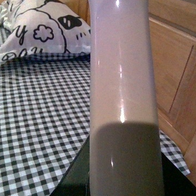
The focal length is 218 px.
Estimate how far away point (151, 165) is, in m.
0.067
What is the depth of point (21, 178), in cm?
38.7
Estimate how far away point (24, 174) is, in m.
0.394
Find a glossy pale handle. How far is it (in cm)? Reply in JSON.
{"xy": [122, 66], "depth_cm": 7.8}
